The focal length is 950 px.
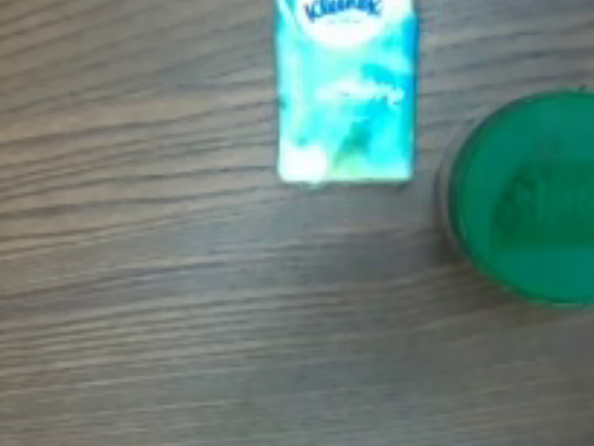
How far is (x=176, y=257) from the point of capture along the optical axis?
0.393 metres

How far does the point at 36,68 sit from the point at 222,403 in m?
0.162

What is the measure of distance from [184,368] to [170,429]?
0.090 ft

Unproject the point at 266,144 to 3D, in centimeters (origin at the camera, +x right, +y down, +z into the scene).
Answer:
(-1.4, -3.2, 38.8)

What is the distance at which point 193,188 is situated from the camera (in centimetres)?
39.1

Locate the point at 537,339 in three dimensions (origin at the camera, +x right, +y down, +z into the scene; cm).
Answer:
(9.1, 4.5, 38.5)

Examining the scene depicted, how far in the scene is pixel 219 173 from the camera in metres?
0.390

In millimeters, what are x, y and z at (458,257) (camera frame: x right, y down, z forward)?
(61, 14, 386)

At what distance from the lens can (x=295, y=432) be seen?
15.51 inches

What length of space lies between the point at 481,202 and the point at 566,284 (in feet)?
0.114

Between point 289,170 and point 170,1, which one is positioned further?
point 170,1

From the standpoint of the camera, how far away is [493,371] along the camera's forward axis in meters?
0.387

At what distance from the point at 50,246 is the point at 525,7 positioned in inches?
8.41

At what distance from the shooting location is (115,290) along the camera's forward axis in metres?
0.396

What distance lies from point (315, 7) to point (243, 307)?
0.406 feet

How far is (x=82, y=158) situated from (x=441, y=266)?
153mm

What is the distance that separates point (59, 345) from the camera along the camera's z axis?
399mm

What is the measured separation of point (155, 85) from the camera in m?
0.389

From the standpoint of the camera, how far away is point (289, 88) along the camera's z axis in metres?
0.359
